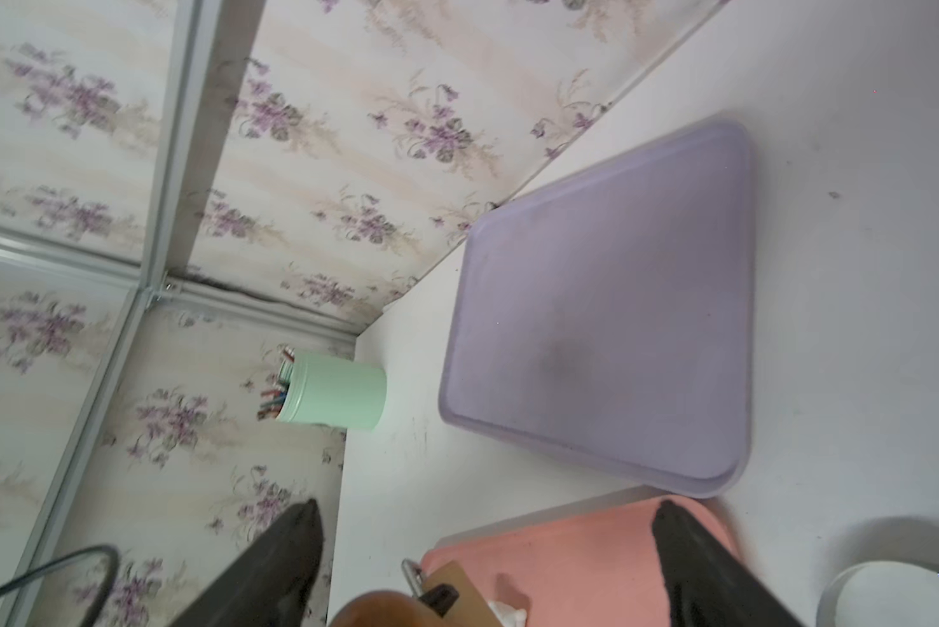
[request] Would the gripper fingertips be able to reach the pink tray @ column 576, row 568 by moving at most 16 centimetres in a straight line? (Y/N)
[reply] N
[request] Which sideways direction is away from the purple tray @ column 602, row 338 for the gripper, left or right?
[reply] left
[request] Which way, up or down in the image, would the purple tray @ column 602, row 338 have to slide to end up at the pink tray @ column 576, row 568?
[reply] down
